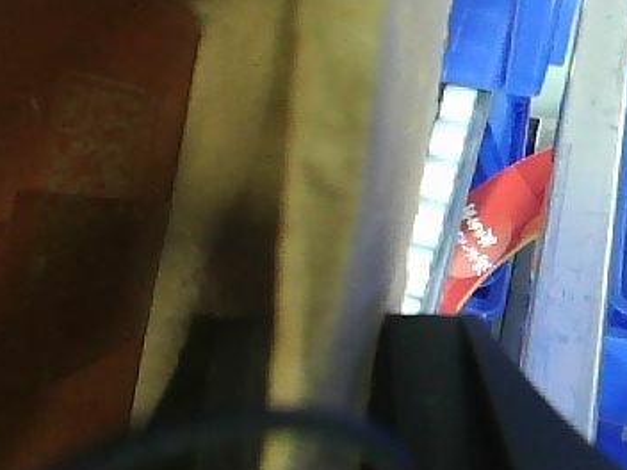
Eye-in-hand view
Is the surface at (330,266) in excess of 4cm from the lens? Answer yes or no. Yes
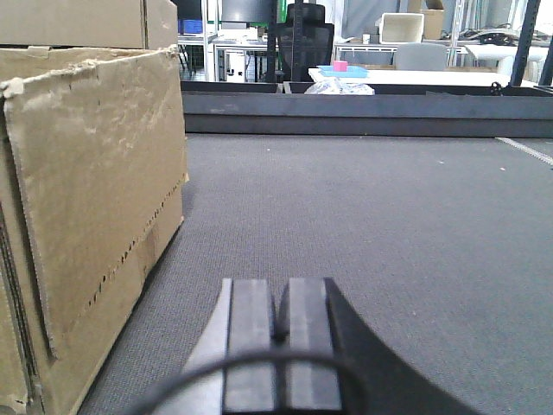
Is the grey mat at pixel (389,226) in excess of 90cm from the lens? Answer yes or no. No
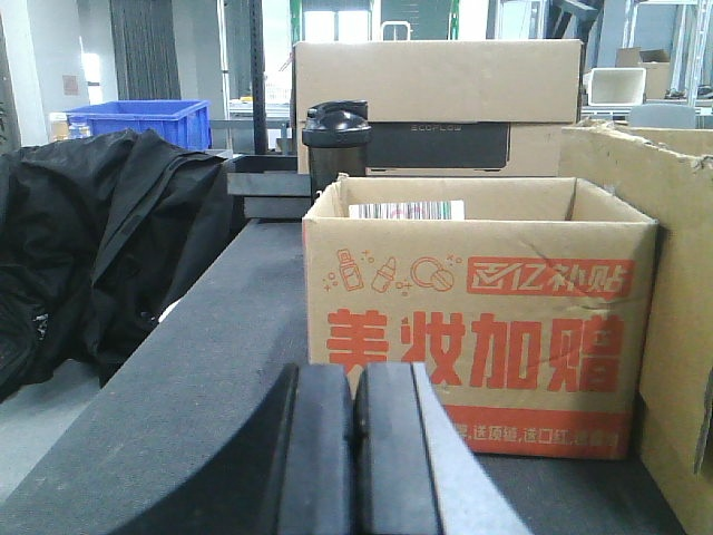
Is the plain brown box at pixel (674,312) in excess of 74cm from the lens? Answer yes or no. No
